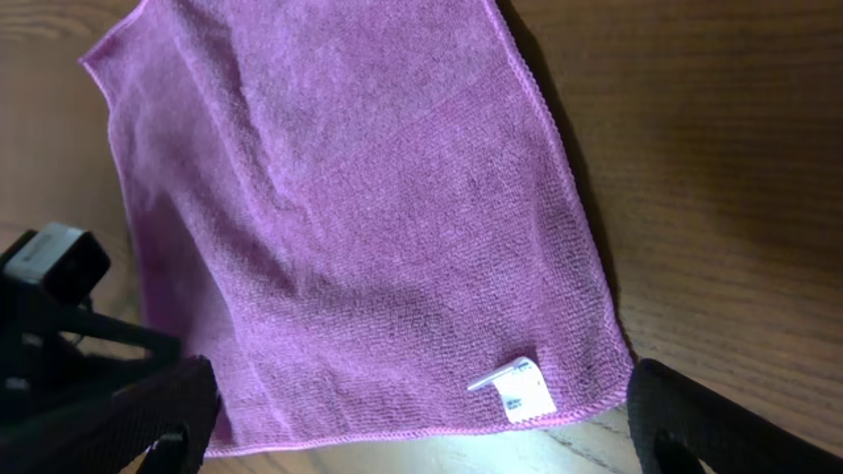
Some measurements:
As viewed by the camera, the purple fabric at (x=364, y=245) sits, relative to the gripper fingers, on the left.
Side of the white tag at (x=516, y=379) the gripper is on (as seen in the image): left
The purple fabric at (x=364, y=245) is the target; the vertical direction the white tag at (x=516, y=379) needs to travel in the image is up.
